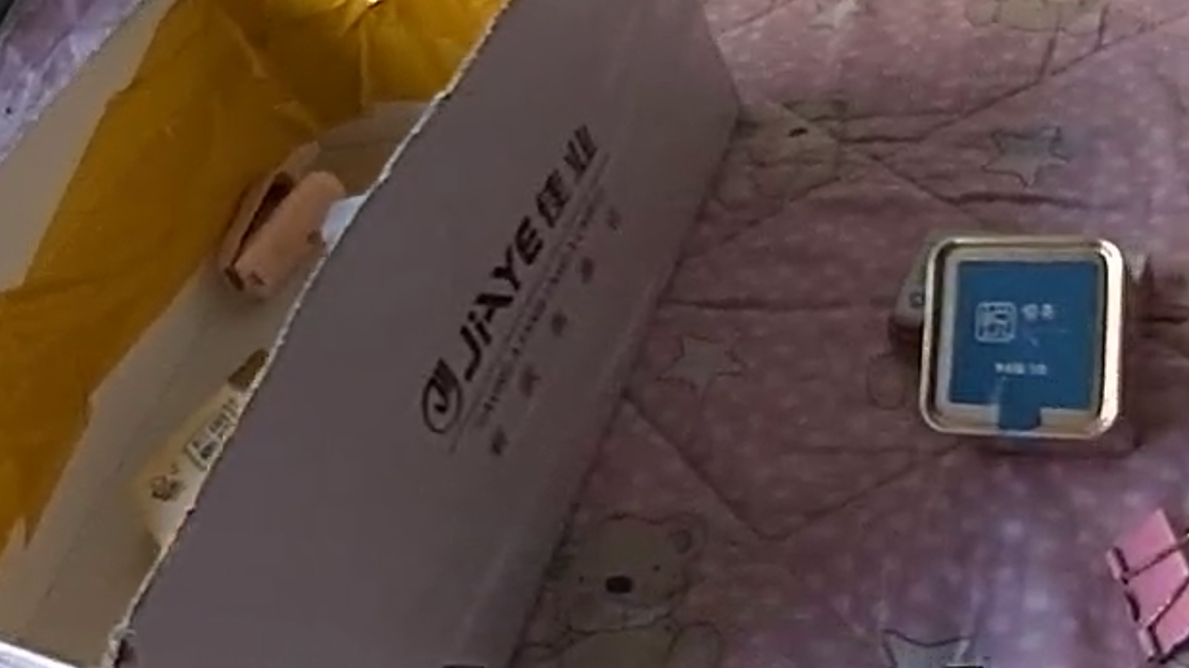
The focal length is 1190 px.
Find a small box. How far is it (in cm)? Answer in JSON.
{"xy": [1028, 321], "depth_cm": 26.8}
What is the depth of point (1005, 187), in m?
0.375
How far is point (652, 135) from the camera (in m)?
0.374
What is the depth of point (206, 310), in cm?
47.7
